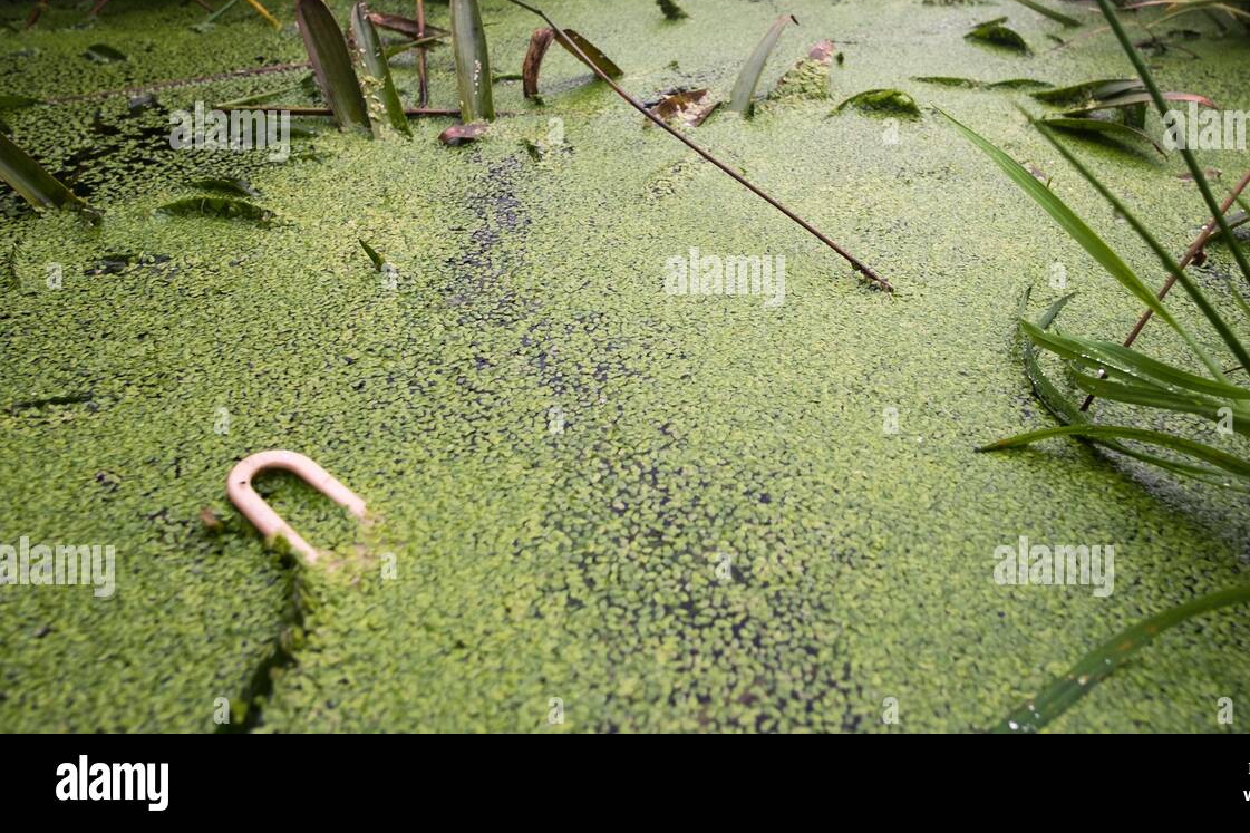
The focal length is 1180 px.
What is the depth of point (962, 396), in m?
0.728
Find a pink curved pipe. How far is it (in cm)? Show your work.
Location: (271, 515)
Edge pixels: (226, 481), (366, 511)
Size in the image = √((366 − 226)² + (511 − 481)²) = 143 px
Real size ≈ 7.6 cm
Depth = focal length × real size ÷ size in the image = 1180 × 7.6 ÷ 143 = 62.7 cm
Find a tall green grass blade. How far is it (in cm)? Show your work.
Location: (1064, 219)
Edge pixels: (933, 108), (1172, 320)
Size in the image = √((1172 − 933)² + (320 − 108)²) = 319 px
Real size ≈ 16.2 cm
Depth = focal length × real size ÷ size in the image = 1180 × 16.2 ÷ 319 = 59.9 cm
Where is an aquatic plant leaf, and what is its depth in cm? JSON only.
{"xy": [1134, 435], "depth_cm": 63.8}
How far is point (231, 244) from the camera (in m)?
0.878
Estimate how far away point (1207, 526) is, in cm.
63.4
